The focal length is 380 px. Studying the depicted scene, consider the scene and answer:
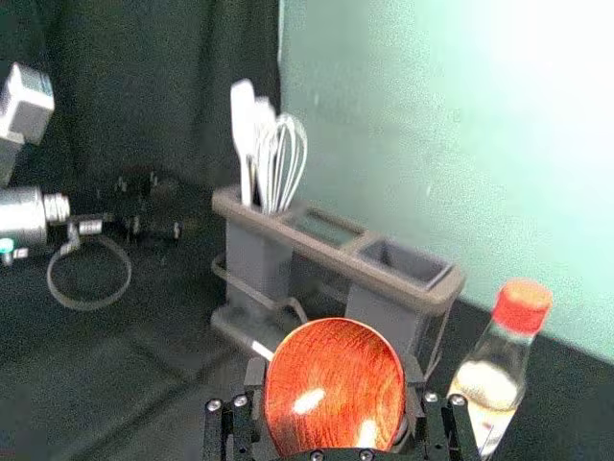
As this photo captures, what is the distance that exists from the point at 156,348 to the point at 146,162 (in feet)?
1.952

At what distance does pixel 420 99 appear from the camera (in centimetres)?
77.1

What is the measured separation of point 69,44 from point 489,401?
2.792 feet

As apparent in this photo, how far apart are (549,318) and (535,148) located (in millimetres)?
343

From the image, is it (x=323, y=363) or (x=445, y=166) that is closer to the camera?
(x=323, y=363)

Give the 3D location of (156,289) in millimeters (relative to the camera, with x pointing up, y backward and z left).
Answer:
(-75, -485, 193)

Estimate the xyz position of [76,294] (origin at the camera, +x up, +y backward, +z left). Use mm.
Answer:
(-78, -464, 285)

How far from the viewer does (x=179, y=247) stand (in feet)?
1.895

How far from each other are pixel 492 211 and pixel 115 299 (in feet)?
2.258

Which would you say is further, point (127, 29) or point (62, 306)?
point (127, 29)

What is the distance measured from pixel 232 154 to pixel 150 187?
543 millimetres

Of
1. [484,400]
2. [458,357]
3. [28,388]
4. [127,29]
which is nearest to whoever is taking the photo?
[484,400]

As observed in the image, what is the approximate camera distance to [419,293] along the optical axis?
0.830 ft

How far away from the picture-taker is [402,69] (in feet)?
2.540

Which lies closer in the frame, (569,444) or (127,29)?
(569,444)

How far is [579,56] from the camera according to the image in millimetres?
602

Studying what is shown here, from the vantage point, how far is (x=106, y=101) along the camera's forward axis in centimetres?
77.1

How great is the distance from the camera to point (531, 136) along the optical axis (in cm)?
67.7

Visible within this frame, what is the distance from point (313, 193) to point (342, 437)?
88.2 centimetres

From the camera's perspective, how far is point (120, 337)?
1.343 feet

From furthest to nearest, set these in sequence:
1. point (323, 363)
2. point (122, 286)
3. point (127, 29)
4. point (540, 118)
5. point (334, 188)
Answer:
point (334, 188) → point (127, 29) → point (540, 118) → point (122, 286) → point (323, 363)

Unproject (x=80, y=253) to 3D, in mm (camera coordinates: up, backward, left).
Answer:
(-31, -538, 324)

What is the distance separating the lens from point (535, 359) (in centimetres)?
43.9
